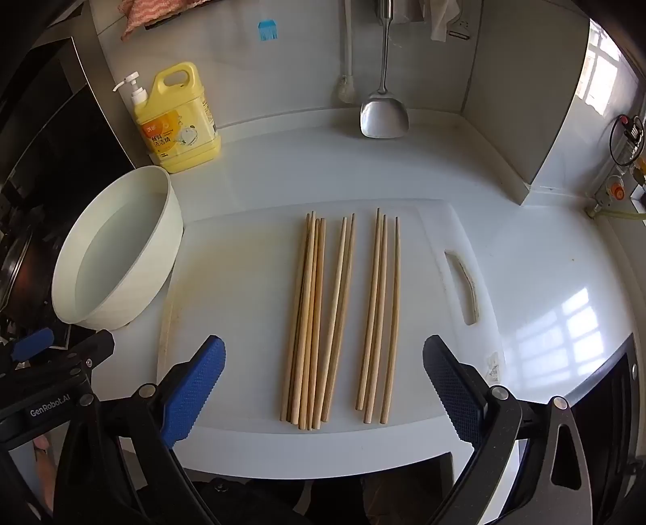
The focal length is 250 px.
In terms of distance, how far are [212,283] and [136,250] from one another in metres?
0.161

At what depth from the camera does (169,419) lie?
5.7 cm

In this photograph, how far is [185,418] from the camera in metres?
0.066

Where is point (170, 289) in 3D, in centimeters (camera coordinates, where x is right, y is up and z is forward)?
(-20.0, -1.8, 27.7)

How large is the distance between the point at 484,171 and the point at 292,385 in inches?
19.04

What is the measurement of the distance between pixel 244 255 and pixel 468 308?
0.890 ft

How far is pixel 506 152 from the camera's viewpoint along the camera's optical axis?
0.339m

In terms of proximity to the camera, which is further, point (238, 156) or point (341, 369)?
point (238, 156)

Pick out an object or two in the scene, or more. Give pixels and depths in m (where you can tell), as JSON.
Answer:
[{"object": "blue brush", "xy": [267, 31]}, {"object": "pale counter", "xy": [544, 291]}, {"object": "steel spatula", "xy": [384, 117], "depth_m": 0.379}, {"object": "white cutting board", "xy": [242, 291], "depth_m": 0.269}, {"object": "yellow detergent jug", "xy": [181, 125], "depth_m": 0.332}, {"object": "round white basin", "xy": [117, 266], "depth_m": 0.289}]

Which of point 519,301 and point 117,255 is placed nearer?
point 519,301

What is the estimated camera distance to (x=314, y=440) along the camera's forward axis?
19.5cm

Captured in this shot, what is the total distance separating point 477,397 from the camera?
6.3 cm

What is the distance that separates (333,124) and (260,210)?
11.08 inches

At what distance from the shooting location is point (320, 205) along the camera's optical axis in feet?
1.063

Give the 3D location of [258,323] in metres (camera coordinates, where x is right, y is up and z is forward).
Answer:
(-0.069, -0.050, 0.250)

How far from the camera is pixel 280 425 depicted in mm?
201

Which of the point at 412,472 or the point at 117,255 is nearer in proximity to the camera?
the point at 412,472

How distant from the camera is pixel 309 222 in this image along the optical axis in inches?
11.94
